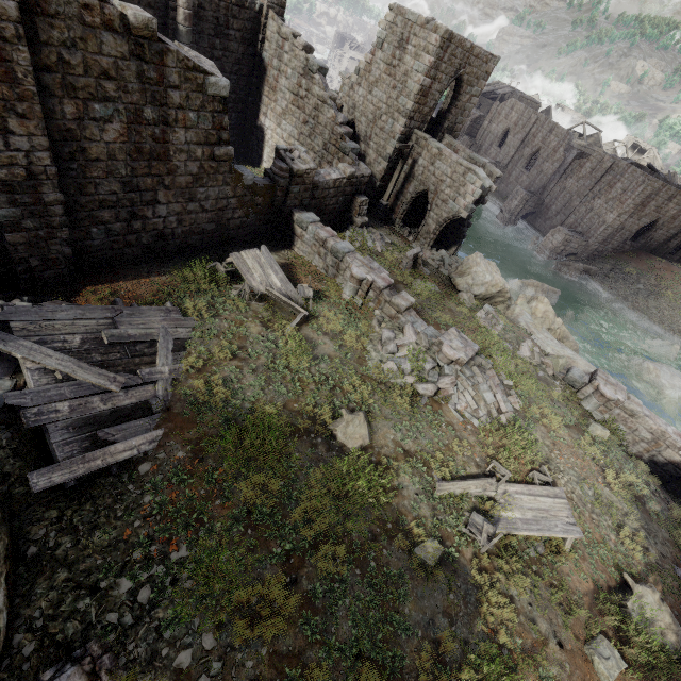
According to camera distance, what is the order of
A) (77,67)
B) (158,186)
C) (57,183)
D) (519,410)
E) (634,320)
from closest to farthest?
(77,67)
(57,183)
(158,186)
(519,410)
(634,320)

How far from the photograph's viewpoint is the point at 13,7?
6.22 m

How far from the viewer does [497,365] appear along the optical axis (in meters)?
13.4

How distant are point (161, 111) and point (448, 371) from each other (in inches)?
464

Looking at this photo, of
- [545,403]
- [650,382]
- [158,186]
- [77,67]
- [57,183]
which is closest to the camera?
[77,67]

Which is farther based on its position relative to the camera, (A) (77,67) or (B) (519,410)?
(B) (519,410)

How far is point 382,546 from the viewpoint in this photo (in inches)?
298

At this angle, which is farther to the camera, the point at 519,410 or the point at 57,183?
the point at 519,410

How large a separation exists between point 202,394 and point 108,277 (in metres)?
5.59

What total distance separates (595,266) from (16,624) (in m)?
46.4

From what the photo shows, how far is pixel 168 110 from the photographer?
9492mm

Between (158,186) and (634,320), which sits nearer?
(158,186)

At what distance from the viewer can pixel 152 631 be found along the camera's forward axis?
18.2 feet

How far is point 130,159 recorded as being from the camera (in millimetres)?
9641

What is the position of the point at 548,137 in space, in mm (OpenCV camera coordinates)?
(26308, -25636, 43062)

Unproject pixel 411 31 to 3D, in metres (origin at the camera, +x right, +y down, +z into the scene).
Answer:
(3.78, -16.51, 18.19)

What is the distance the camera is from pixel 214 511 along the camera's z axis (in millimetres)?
7070

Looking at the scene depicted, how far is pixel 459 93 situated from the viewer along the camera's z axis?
813 inches

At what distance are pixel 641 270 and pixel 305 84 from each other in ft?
126

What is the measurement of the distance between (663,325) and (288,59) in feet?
120

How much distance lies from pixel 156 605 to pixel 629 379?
2916 cm

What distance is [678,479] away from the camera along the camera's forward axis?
1350 centimetres

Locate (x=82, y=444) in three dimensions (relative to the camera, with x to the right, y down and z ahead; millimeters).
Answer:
(-5136, 2065, 6777)
